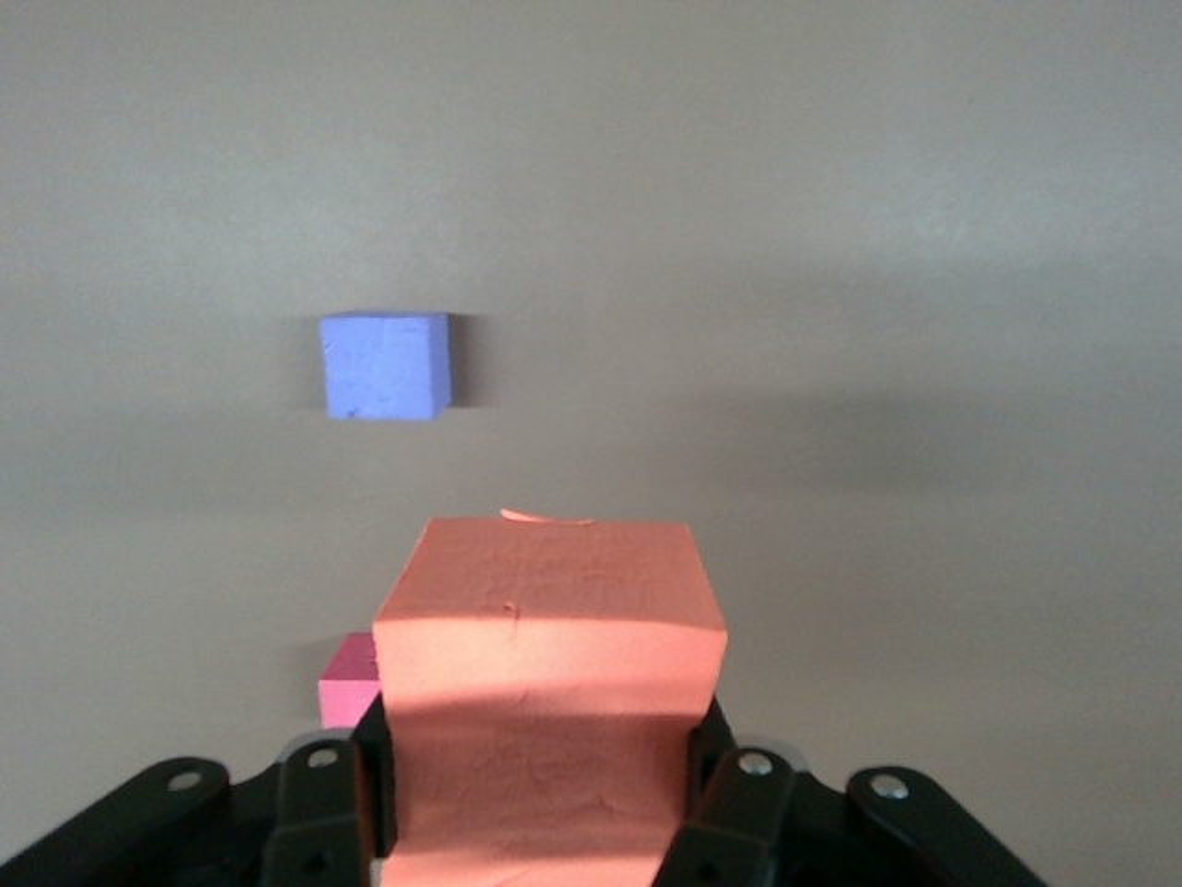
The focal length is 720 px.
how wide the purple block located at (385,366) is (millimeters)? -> 75
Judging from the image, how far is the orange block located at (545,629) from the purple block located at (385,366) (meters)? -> 0.316
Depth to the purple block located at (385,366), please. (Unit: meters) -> 0.408
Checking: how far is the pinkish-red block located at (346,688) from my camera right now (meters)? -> 0.460
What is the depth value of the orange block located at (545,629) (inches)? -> 4.8
